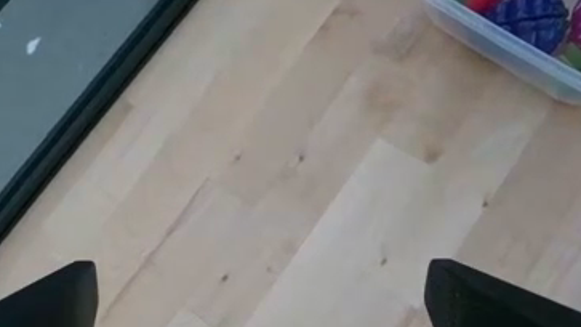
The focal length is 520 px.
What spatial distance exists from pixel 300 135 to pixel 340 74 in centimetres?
6.3

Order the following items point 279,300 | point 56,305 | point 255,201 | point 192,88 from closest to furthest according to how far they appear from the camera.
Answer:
point 56,305 → point 279,300 → point 255,201 → point 192,88

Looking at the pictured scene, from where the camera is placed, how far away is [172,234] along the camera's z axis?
0.40 meters

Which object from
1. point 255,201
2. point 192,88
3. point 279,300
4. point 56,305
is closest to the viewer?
point 56,305

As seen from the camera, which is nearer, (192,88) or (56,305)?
(56,305)

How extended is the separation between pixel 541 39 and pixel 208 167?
0.26 metres

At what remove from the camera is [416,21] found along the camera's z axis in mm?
460

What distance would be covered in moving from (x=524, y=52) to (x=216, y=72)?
0.764ft

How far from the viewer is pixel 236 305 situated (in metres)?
0.38

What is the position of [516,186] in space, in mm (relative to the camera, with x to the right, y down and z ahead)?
(162, 18, 402)

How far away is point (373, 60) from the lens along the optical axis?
1.473ft

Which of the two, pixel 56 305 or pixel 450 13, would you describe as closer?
pixel 56 305

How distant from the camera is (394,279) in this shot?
0.38 m

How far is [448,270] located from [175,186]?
337 millimetres

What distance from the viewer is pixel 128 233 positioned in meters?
0.40

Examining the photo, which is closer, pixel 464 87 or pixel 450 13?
pixel 450 13

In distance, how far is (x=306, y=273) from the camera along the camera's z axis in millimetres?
386

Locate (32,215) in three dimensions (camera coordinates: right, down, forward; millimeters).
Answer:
(-218, 44, 413)

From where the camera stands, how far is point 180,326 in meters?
0.38

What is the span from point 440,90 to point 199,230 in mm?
221

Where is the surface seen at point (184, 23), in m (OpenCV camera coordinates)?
(-0.097, -0.128, 0.473)

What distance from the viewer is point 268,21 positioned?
1.538 feet

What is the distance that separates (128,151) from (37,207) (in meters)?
0.09
